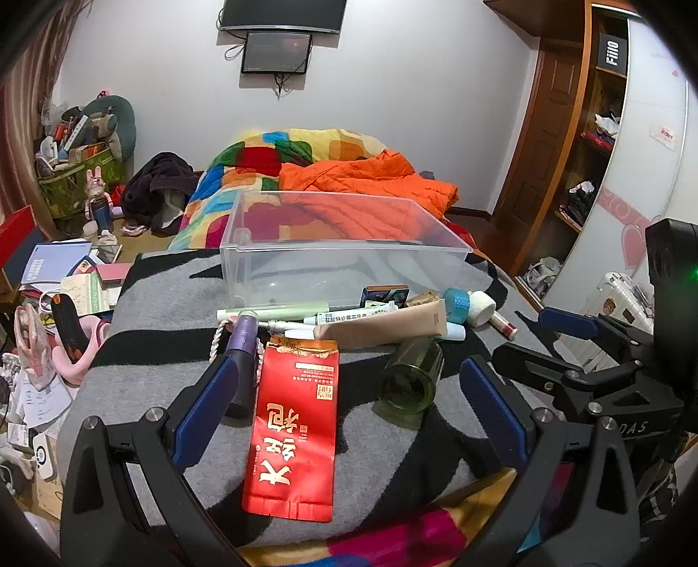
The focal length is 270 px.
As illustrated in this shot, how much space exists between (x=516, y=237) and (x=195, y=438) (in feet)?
8.366

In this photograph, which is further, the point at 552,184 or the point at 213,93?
the point at 213,93

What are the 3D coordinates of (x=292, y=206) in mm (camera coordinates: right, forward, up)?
(-77, 351, 102)

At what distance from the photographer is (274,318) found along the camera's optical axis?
236 millimetres

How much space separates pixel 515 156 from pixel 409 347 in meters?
2.567

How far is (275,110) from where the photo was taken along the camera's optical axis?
4.642 feet

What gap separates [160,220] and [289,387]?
946mm

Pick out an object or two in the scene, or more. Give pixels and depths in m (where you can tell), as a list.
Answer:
- red foil packet [297,428]: 0.152 m
- purple tube [242,353]: 0.174 m
- wardrobe [580,144]
- clear plastic bin [345,257]
- green bottle [412,380]: 0.167 m
- colourful quilt [262,166]: 0.786 m

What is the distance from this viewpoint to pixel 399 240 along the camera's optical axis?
1.419ft

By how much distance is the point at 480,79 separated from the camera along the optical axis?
1482 millimetres

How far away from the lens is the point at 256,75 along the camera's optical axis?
1220 millimetres

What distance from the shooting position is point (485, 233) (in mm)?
2197

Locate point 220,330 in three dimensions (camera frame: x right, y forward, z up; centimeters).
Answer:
(-10.7, 20.1, -4.0)

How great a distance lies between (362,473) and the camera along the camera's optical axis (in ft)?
0.455

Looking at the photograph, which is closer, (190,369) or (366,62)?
(190,369)

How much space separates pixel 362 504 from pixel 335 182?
26.03 inches

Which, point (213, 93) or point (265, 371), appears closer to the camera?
point (265, 371)

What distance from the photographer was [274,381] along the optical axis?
16.8 centimetres
